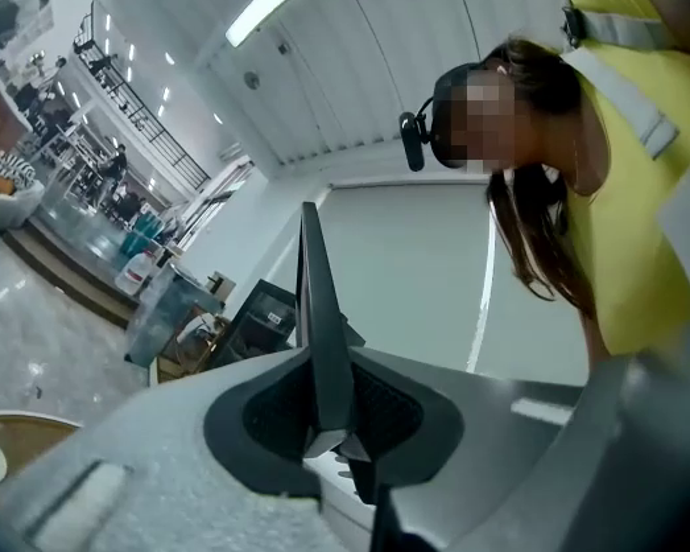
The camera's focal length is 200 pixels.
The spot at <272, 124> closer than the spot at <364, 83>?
no
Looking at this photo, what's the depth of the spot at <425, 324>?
about 3.7 feet
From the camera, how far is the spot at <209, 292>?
about 4.7 feet
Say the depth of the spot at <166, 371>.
about 3.7 feet
